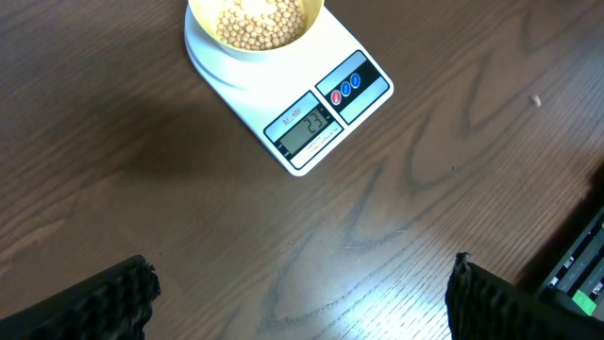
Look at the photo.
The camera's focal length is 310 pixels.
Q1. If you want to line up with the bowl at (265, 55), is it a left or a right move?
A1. left

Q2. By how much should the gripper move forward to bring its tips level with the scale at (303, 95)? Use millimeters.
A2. 252

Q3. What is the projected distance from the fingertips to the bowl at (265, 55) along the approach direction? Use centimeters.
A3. 21.4

